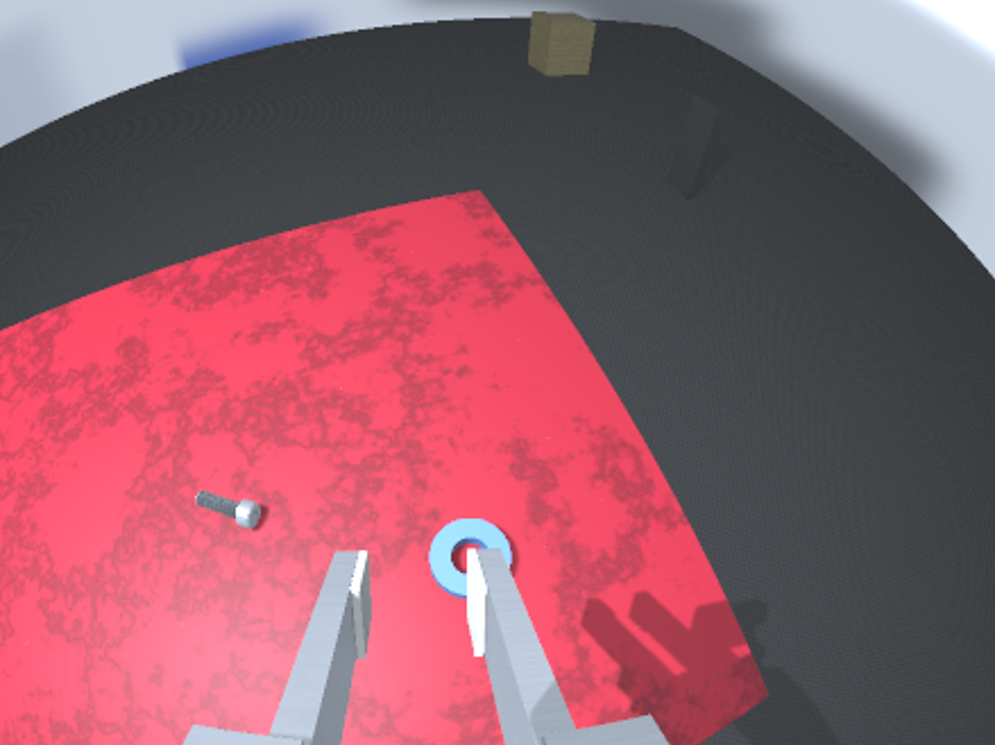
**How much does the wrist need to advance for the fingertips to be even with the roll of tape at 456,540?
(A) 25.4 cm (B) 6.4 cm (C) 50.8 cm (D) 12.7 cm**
(A) 25.4 cm

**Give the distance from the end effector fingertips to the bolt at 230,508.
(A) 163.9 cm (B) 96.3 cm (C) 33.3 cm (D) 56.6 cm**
(C) 33.3 cm

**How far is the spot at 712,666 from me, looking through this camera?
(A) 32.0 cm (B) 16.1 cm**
(A) 32.0 cm

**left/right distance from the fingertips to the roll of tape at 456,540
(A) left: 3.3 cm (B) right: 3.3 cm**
(B) right: 3.3 cm

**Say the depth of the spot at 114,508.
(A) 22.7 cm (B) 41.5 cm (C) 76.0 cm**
(B) 41.5 cm

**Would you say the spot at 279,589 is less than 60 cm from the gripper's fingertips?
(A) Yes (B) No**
(A) Yes

